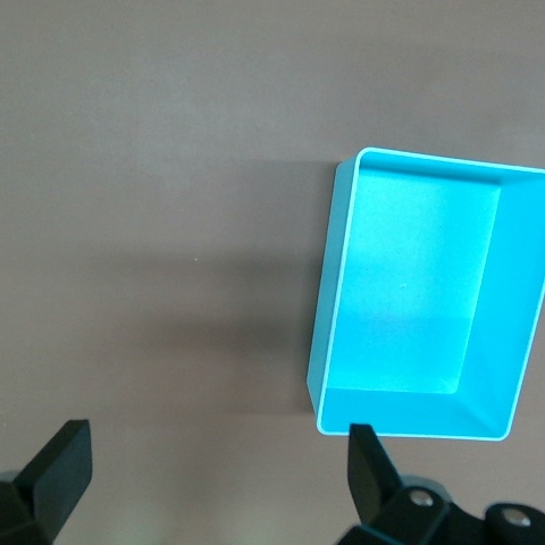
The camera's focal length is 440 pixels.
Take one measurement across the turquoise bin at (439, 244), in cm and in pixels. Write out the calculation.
Actual size ≈ 24.5 cm
Opposite edges: (321, 286), (537, 315)
Size in pixels = √((537 - 321)² + (315 - 286)²) = 218 px
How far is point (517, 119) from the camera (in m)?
0.547
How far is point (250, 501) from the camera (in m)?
0.626
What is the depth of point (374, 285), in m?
0.572
